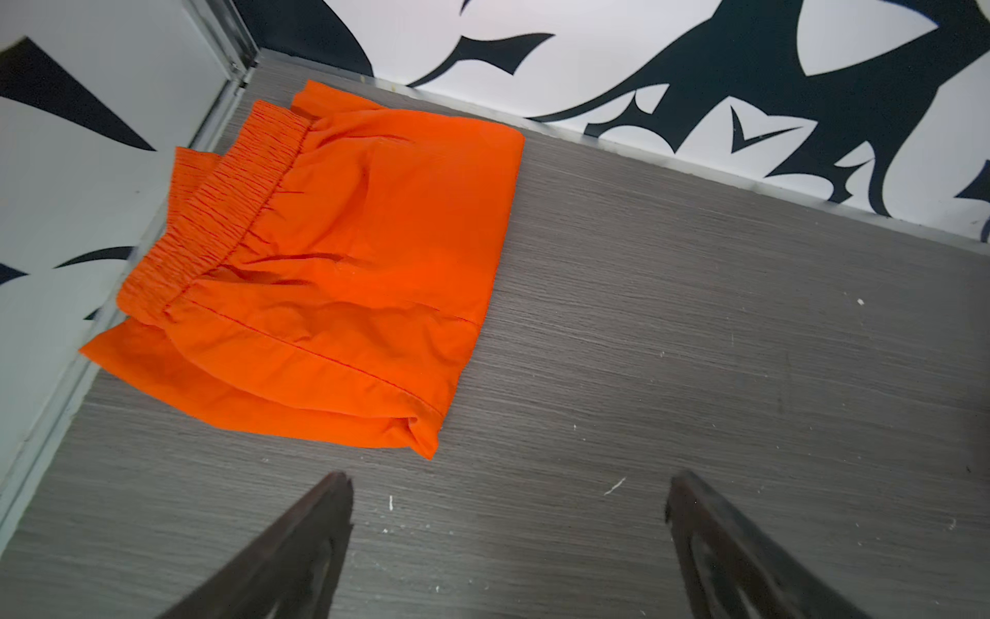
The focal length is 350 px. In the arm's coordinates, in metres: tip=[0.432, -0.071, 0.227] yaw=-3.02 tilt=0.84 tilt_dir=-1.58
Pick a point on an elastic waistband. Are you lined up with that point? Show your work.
Elastic waistband: pixel (211, 222)
Where the gripper would land if lowered vertically: (465, 459)
Offset right in the picture ~ -0.218 m
Offset up in the picture ~ 0.172 m
Picture right, in the arm's axes = (cos(yaw), sin(yaw)) = (cos(-3.02), sin(-3.02)) = (-0.993, -0.121)
Picture up, in the arm's axes = (-sin(yaw), cos(yaw)) = (0.121, -0.993)
Move = offset right * picture right + offset up * picture up = -0.218 * (-0.993, -0.121) + 0.172 * (0.121, -0.993) = (0.237, -0.144) m
Target = tip + move = (0.432, -0.071) + (0.237, -0.144) = (0.669, -0.215) m
Length of the move = sqrt(0.237**2 + (-0.144)**2) = 0.277 m
Lined up (within 0.02 m)? 0.277 >= 0.02, so no
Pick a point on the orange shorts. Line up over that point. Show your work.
Orange shorts: pixel (304, 299)
Where the gripper would land if lowered vertically: (465, 459)
Offset right in the picture ~ -0.138 m
Offset up in the picture ~ 0.115 m
Picture right, in the arm's axes = (cos(yaw), sin(yaw)) = (cos(-3.02), sin(-3.02)) = (-0.993, -0.121)
Picture up, in the arm's axes = (-sin(yaw), cos(yaw)) = (0.121, -0.993)
Move = offset right * picture right + offset up * picture up = -0.138 * (-0.993, -0.121) + 0.115 * (0.121, -0.993) = (0.151, -0.097) m
Target = tip + move = (0.432, -0.071) + (0.151, -0.097) = (0.583, -0.168) m
Length of the move = sqrt(0.151**2 + (-0.097)**2) = 0.179 m
Lined up to begin with (within 0.02 m)? 0.179 >= 0.02, so no
